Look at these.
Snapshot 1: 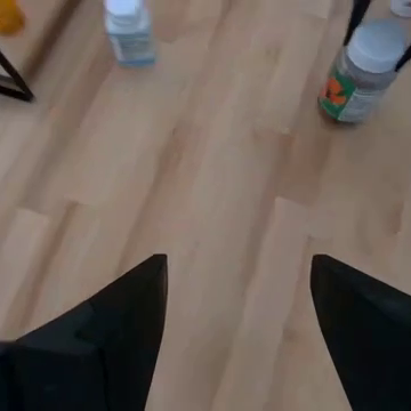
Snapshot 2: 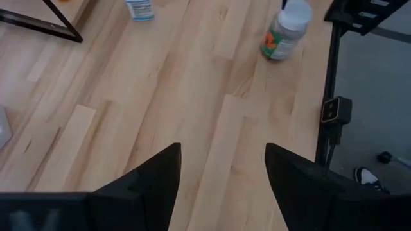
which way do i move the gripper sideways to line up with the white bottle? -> right
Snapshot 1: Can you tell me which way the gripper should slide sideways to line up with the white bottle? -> left
